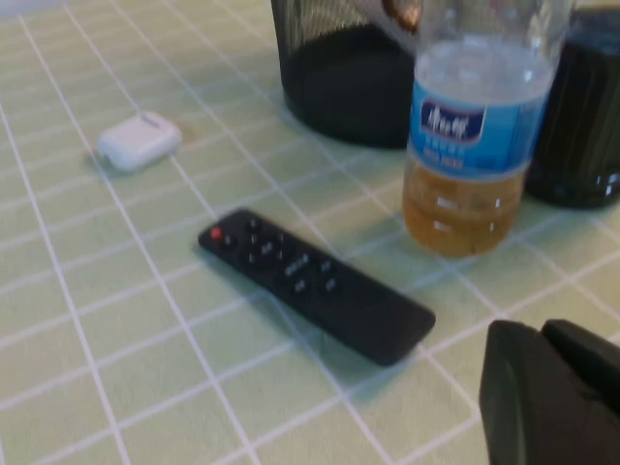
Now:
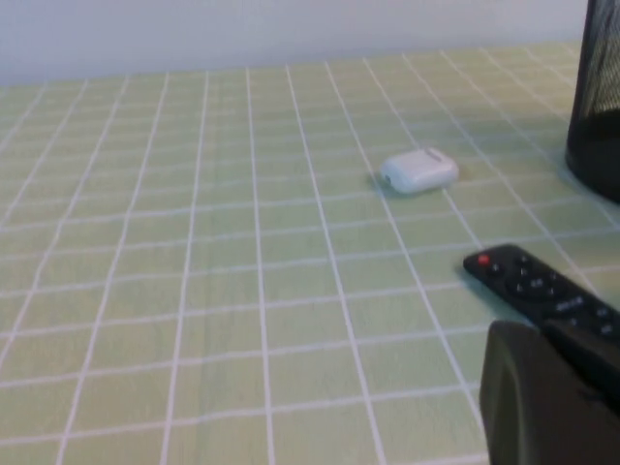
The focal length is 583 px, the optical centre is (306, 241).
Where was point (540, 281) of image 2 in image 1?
[269, 245]
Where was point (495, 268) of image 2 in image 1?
[227, 241]
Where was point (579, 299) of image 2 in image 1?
[305, 257]
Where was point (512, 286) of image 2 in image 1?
[245, 257]
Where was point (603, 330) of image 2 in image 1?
[327, 287]
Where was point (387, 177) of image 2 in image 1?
[105, 156]
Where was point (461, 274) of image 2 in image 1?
[199, 252]
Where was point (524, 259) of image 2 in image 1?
[253, 223]
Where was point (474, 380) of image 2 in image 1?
[223, 370]
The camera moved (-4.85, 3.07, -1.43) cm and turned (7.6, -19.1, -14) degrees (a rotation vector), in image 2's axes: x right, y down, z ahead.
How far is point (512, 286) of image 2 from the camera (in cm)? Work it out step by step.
Same point in image 1: (245, 257)
Lens distortion: small
With the camera's turn undone = (245, 257) rotated by (-7.6, 19.1, 14) degrees = (429, 345)
Shift in x = 429 - 512 = -83 px
Pixels from centre = 429 - 306 = 123 px
Depth = (focal length × move right - pixels from centre × move ahead) / shift = (583 × (-4.85) - 123 × (-1.43)) / (-83) = (-2827.55 - (-175.89)) / (-83) = -2651.66 / (-83) = 31.9 cm
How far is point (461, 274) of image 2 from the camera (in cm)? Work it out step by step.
Same point in image 1: (199, 252)
Lens distortion: small
With the camera's turn undone = (199, 252) rotated by (-7.6, 19.1, 14) degrees = (384, 327)
Shift in x = 384 - 461 = -77 px
Pixels from centre = 384 - 306 = 78 px
Depth = (focal length × move right - pixels from centre × move ahead) / shift = (583 × (-4.85) - 78 × (-1.43)) / (-77) = (-2827.55 - (-111.54)) / (-77) = -2716.01 / (-77) = 35.3 cm
